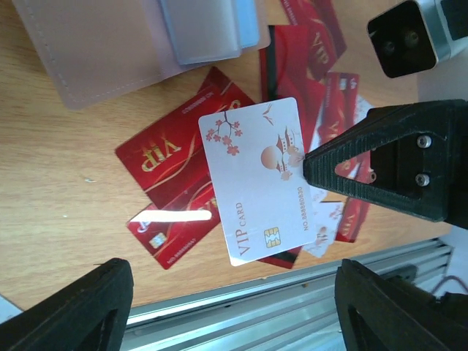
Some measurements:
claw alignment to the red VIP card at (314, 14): 7 centimetres right; 9 centimetres up
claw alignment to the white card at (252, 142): 1 centimetre right; 2 centimetres up
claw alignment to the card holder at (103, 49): 7 centimetres left; 7 centimetres up
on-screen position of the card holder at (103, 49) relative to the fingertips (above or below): above
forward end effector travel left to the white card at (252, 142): 7 centimetres
